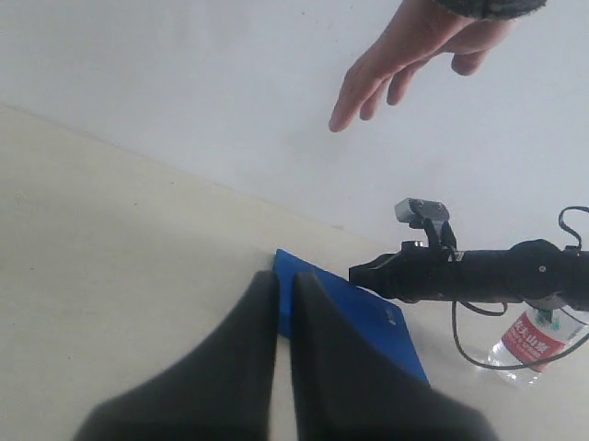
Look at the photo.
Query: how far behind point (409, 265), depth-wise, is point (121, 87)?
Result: Approx. 111 millimeters.
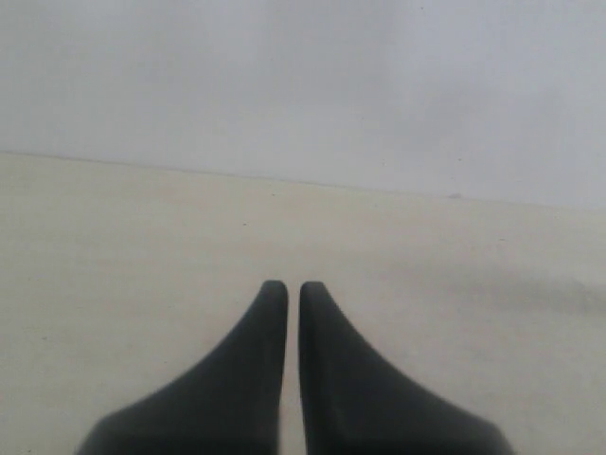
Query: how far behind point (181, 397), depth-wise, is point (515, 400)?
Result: Approx. 312 millimeters.
